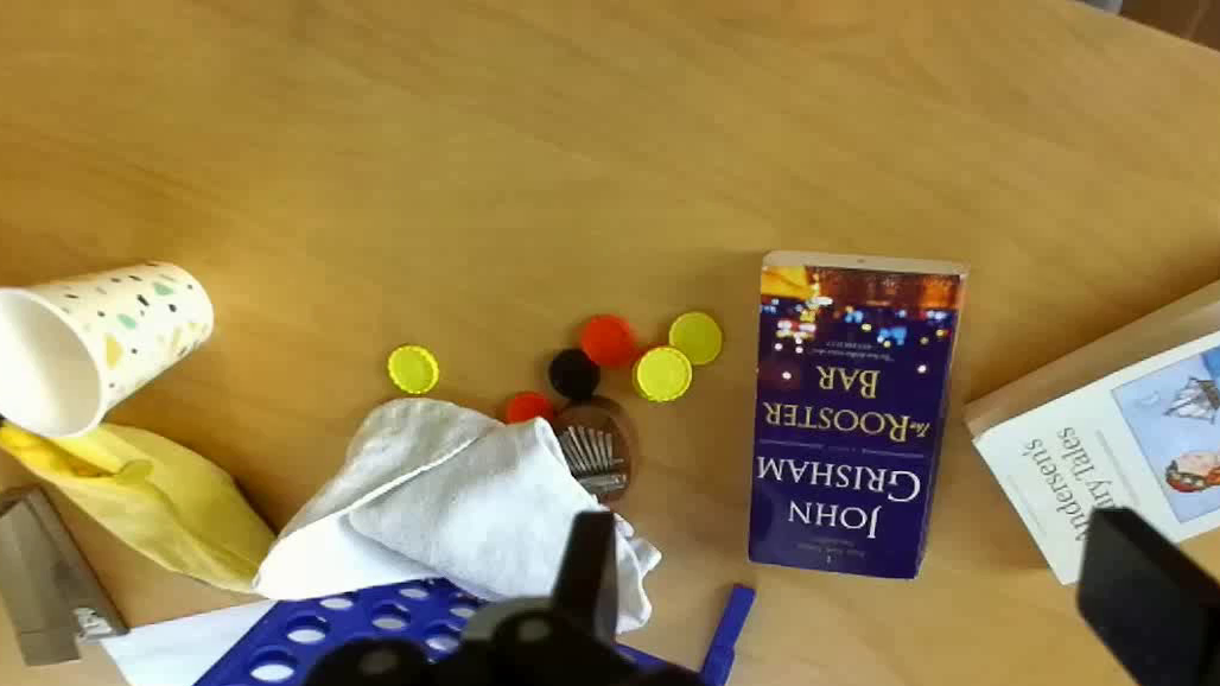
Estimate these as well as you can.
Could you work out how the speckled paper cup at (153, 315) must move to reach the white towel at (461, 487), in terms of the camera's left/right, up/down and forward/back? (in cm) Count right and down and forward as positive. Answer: [+18.9, +10.3, -1.7]
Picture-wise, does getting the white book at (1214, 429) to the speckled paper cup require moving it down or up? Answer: up
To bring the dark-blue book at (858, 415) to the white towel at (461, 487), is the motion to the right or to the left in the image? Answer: left
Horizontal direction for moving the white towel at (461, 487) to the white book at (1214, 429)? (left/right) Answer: right
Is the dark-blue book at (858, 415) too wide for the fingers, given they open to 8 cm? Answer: Yes.
